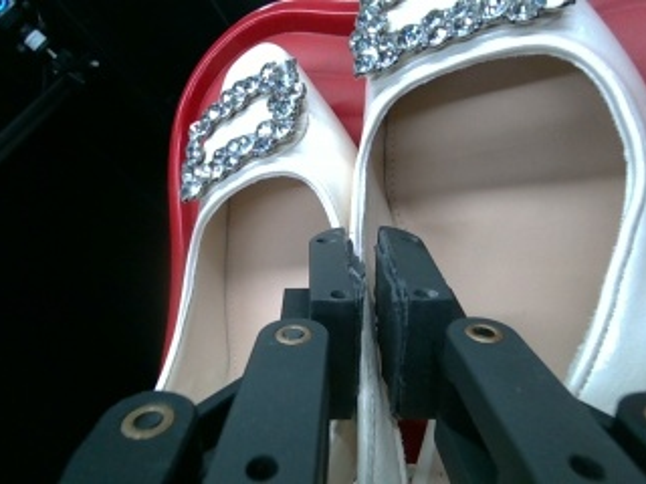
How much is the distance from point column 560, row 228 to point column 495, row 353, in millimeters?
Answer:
65 mm
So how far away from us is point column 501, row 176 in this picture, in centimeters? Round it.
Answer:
14 cm
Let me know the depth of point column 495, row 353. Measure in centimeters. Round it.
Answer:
7 cm
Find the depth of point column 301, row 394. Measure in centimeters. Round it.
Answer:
6 cm
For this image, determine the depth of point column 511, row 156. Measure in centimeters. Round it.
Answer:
14 cm
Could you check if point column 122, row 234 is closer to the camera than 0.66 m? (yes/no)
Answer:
no
